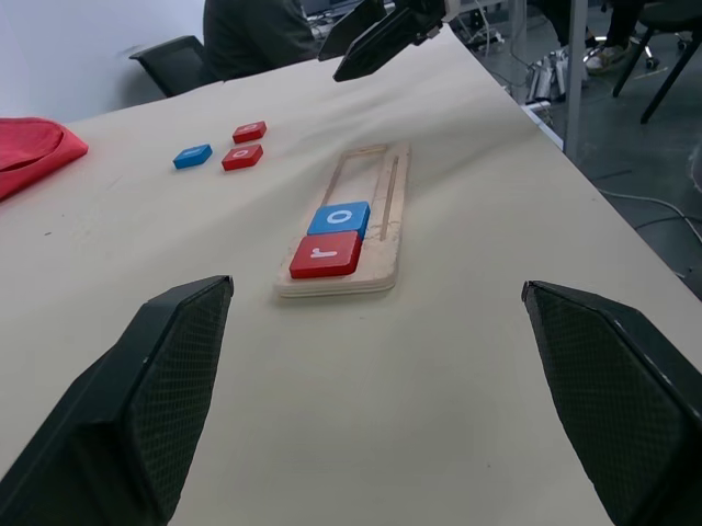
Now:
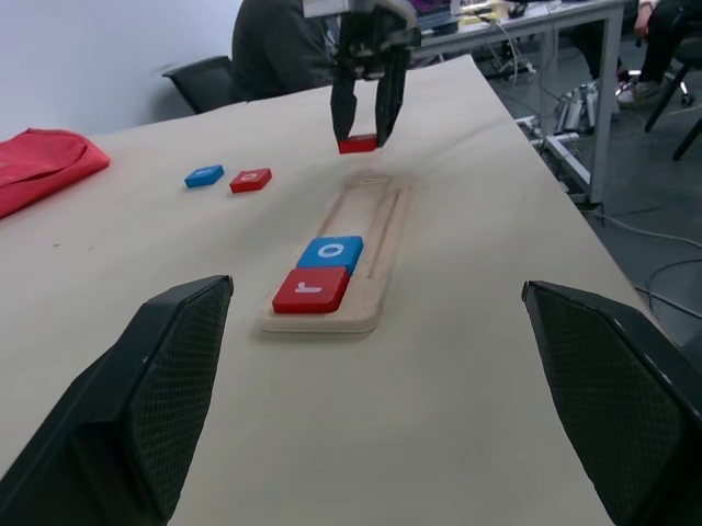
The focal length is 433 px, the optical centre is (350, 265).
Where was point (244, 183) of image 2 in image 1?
[236, 160]
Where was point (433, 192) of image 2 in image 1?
[430, 157]
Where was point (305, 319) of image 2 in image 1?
[324, 282]
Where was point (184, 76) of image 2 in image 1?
[153, 57]
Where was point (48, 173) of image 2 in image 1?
[25, 163]
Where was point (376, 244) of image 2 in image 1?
[383, 208]
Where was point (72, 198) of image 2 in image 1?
[55, 187]
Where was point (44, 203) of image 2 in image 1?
[24, 193]
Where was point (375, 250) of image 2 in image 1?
[383, 213]
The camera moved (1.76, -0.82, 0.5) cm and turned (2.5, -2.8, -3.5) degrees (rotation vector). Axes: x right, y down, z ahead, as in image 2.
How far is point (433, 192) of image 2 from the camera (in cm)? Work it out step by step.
Same point in image 1: (430, 157)
Lens distortion: small
Without the rotation = (430, 157) rotated by (-2.5, 2.8, 3.5) degrees = (457, 182)
Parallax in x = 457 - 433 = 24 px
Pixels from centre = 457 - 350 = 107 px
Depth = (focal length * move right - pixels from centre * move ahead) / parallax = (433 * 1.76 - 107 * 0.5) / 24 = (762.08 - 53.5) / 24 = 708.58 / 24 = 29.5 cm
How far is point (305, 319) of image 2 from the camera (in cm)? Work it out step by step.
Same point in image 1: (324, 282)
Lens distortion: small
Without the rotation = (324, 282) rotated by (-2.5, 2.8, 3.5) degrees = (344, 300)
Parallax in x = 344 - 305 = 39 px
Pixels from centre = 344 - 350 = -6 px
Depth = (focal length * move right - pixels from centre * move ahead) / parallax = (433 * 1.76 - (-6) * 0.5) / 39 = (762.08 - (-3)) / 39 = 765.08 / 39 = 19.6 cm
